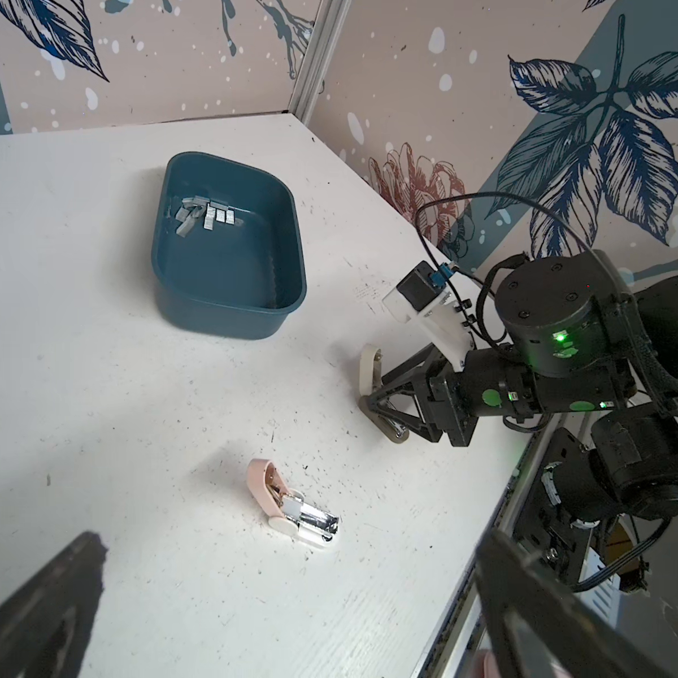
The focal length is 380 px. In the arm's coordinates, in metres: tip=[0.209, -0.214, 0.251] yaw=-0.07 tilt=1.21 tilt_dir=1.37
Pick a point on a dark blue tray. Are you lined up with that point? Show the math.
Dark blue tray: at (229, 311)
Spot straight below the gripper: (172, 642)
Offset right in the picture ≈ 0.004 m
Offset up in the picture ≈ 0.237 m
Picture right, in the arm's axes = (cos(yaw), sin(yaw)) = (cos(-0.07), sin(-0.07)) = (0.998, -0.070)
Picture up, in the arm's axes = (-sin(yaw), cos(yaw)) = (0.070, 0.998)
Move = offset right × picture right + offset up × picture up = 0.004 × (0.998, -0.070) + 0.237 × (0.070, 0.998) = (0.021, 0.236) m
New position = tip + move = (0.209, -0.214) + (0.021, 0.236) = (0.230, 0.022) m
Distance to move = √(0.021² + 0.236²) = 0.237 m
Lined up (within 0.02 m)? 0.237 ≥ 0.02, so no
